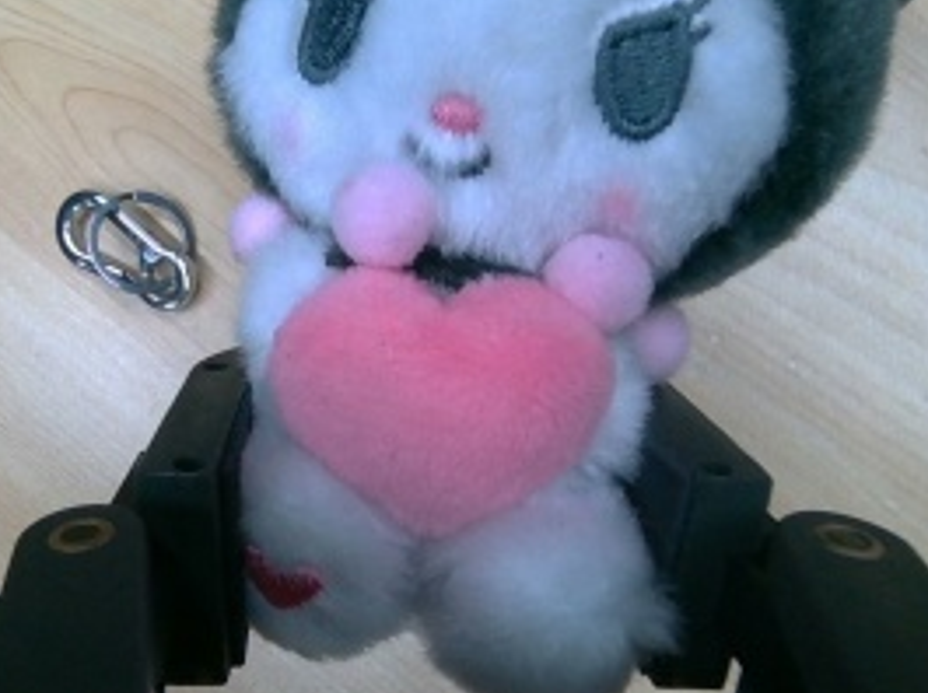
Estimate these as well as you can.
Q: Does the width of the silver clip at [141, 215] exceed 6 cm? (Y/N)
A: N
Q: Which is farther out, the plush toy at [541, 138] or the silver clip at [141, 215]?
A: The silver clip
Q: Please report the distance between the lens and the pink heart at [442, 390].
A: 5.7 cm
